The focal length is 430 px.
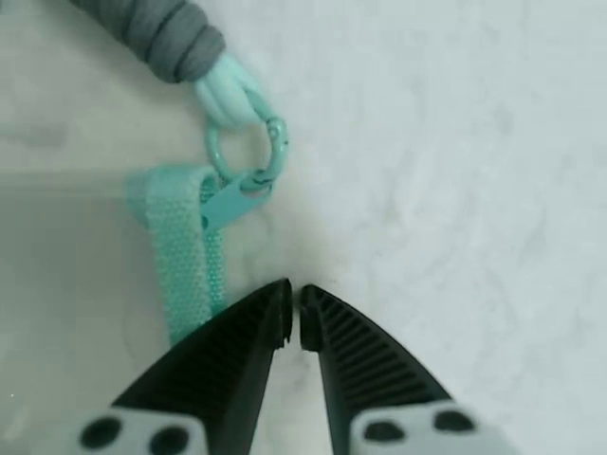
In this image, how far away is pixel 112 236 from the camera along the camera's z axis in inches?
5.29

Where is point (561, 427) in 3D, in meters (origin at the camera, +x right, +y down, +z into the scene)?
(0.092, 0.075, 0.160)

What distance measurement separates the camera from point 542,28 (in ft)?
0.409

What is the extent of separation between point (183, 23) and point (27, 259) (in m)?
0.087

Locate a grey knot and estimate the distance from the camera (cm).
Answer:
[161, 29], 11.0 cm

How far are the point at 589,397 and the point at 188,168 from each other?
0.162 m

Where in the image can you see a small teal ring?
[246, 148]

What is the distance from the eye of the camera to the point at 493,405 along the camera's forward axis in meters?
0.157

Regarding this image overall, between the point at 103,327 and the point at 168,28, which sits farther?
the point at 103,327

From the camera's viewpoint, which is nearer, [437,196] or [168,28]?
[168,28]

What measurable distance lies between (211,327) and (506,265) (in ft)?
0.318

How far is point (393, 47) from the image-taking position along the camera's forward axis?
0.125m

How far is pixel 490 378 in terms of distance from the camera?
0.505 ft

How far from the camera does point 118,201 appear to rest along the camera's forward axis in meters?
0.131

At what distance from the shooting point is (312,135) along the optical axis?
0.132 metres

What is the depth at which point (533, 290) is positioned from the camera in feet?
0.475

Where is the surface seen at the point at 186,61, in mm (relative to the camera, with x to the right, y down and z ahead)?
(-34, -44, 114)

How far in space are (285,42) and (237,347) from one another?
0.086 m
